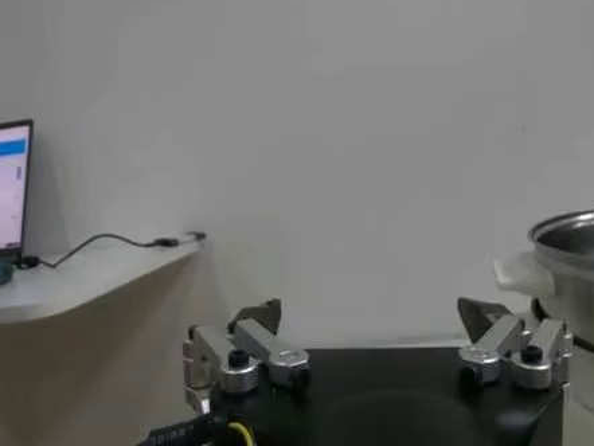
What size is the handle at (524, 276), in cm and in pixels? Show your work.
Actual size ≈ 4.1 cm
Edges: (498, 282), (548, 272)
Apparent size = √((548 − 498)² + (282 − 272)²) = 51 px
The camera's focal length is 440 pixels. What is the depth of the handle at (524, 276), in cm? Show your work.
Distance from the camera = focal length × actual size / apparent size = 440 × 4.1 / 51 = 35.4 cm
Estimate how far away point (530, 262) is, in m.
0.39
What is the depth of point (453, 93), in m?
0.69
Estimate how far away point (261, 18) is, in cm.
71.2
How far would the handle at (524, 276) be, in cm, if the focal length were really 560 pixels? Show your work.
Distance from the camera = focal length × actual size / apparent size = 560 × 4.1 / 51 = 45.0 cm
